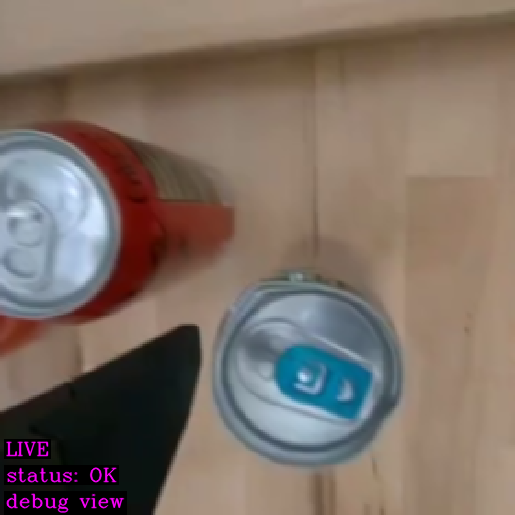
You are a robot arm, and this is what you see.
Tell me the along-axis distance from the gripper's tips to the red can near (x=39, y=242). 2.6 cm.
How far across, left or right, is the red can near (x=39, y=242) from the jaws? Left 9.0 cm.
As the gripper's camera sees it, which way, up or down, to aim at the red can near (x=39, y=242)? Up.
